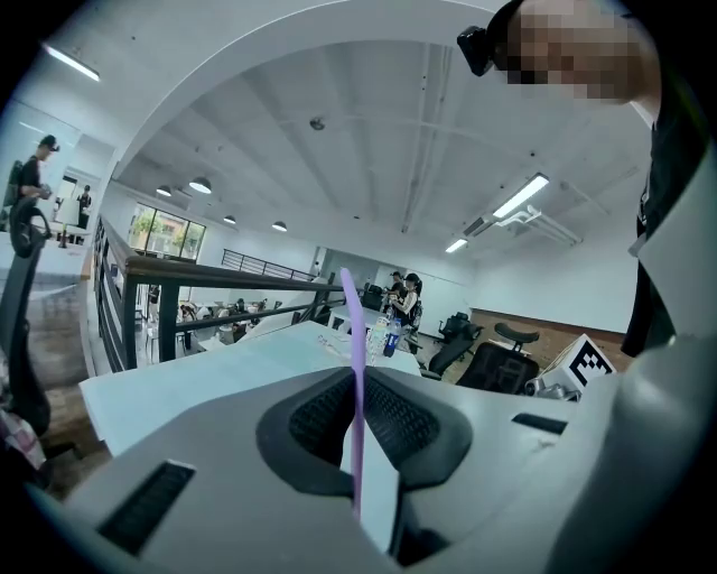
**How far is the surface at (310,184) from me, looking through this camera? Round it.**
Roughly 4.3 metres.

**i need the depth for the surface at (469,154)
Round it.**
Roughly 2.0 metres.

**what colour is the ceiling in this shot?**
White

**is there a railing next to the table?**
Yes, a railing runs alongside the table.

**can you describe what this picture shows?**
A fisheye view from a gripper holding a thin purple strip upright over a pale table, in a bright open room with a railing, office chairs and several people.

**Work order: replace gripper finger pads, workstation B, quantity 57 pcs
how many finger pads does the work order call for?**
57 pcs

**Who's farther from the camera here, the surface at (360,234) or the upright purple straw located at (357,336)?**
The surface at (360,234).

